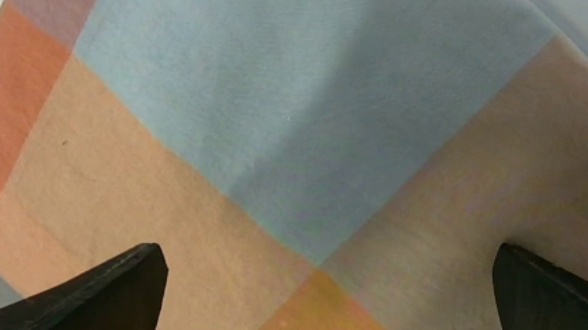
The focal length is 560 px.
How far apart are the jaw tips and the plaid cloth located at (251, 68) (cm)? Approximately 5.8 cm
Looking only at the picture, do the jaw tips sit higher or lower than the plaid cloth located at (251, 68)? Lower
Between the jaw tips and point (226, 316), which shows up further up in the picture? The jaw tips
